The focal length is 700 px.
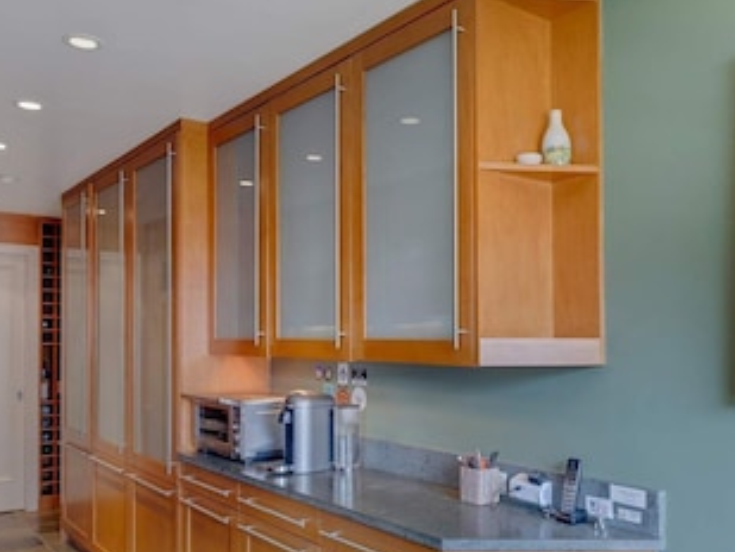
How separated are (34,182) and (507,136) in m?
3.83

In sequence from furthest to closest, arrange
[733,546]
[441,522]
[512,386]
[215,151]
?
[215,151] → [512,386] → [441,522] → [733,546]

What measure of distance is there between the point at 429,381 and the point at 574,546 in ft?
3.38

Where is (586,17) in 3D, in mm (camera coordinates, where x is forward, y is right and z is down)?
(2218, 676, -782)

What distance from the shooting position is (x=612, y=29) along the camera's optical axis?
2150mm

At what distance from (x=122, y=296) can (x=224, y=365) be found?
1006mm

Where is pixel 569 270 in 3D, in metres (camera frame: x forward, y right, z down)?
(2.19, 0.64, -0.01)

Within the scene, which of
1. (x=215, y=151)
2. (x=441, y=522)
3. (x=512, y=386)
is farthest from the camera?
(x=215, y=151)

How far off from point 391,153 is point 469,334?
75cm

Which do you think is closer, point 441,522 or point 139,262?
point 441,522

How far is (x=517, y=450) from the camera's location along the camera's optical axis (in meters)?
2.31

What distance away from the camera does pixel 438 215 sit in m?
2.28

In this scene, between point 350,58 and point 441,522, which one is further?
point 350,58

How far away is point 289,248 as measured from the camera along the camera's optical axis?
9.97 feet

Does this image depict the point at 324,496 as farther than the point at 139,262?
No

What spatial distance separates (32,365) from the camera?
6.01m

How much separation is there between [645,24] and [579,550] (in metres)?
1.50

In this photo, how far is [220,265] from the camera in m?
3.59

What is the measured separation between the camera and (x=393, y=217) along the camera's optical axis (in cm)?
248

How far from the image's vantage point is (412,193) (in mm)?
2396

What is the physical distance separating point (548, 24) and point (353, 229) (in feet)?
3.09

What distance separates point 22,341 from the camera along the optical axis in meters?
5.99

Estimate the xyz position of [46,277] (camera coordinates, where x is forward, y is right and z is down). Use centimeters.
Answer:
(616, -272, 4)
